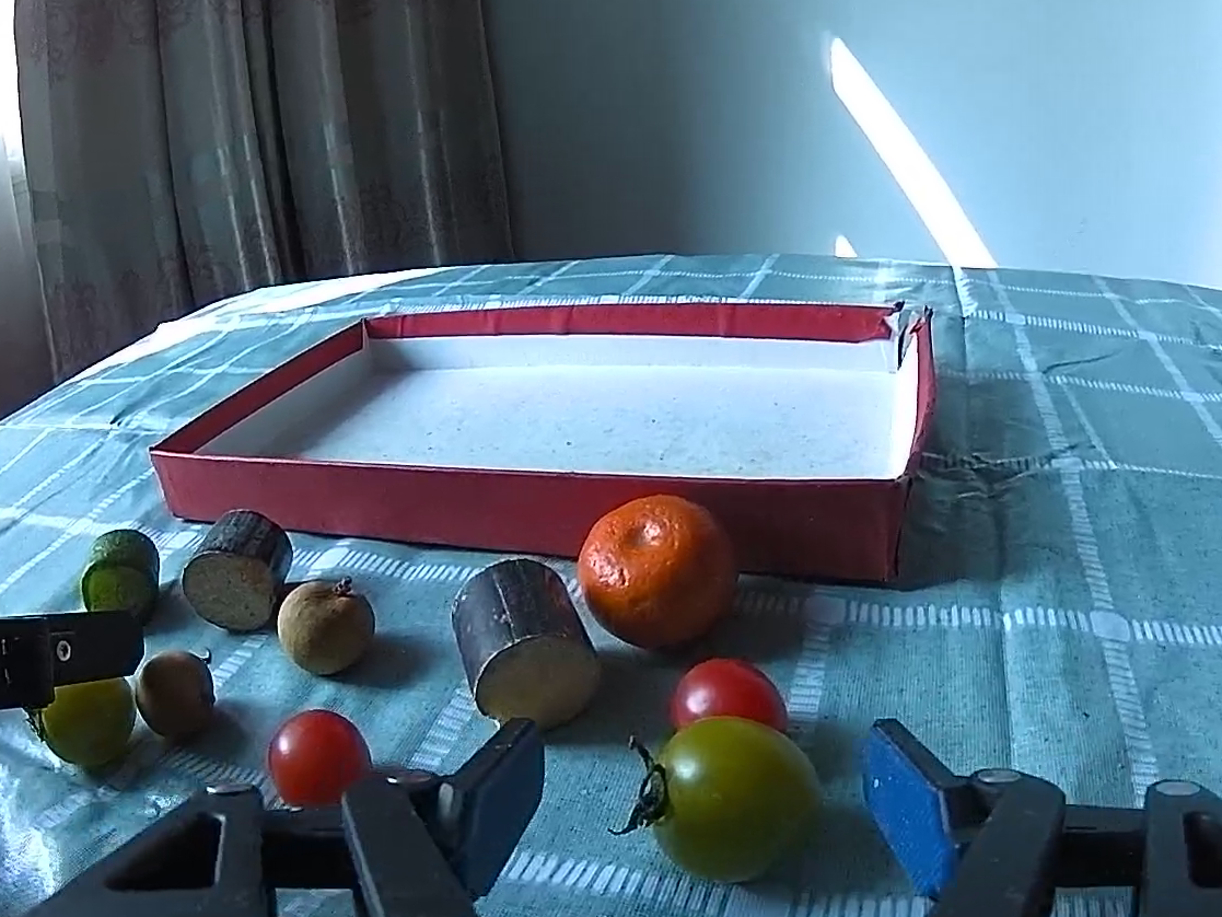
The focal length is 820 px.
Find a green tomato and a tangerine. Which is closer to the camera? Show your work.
Green tomato: pixel (735, 799), depth ≈ 15.3 cm
Tangerine: pixel (659, 567), depth ≈ 21.7 cm
Compare the depths: 15.3 < 21.7
Closer: green tomato
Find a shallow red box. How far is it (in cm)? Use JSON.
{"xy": [537, 511], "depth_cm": 26.1}
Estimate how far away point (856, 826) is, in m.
0.172
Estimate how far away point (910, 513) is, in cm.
29.0
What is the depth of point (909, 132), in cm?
101.0
